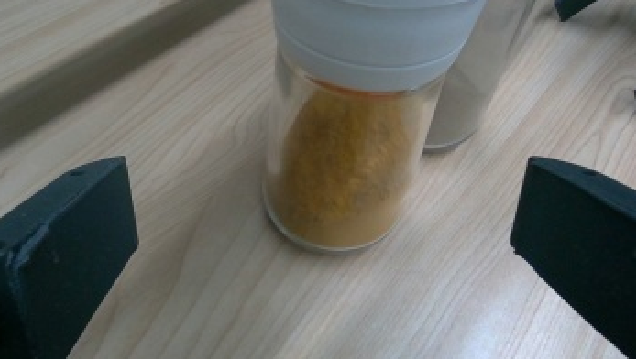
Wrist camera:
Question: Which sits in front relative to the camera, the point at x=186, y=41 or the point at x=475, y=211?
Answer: The point at x=475, y=211.

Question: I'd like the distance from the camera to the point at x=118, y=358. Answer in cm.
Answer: 12.9 centimeters.

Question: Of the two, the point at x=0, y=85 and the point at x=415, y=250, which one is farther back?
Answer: The point at x=0, y=85.

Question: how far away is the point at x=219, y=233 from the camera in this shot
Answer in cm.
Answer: 15.7 centimeters.

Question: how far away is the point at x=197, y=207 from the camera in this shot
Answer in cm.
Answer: 16.3 centimeters.

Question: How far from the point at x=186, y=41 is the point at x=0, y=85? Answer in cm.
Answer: 10.0 centimeters.

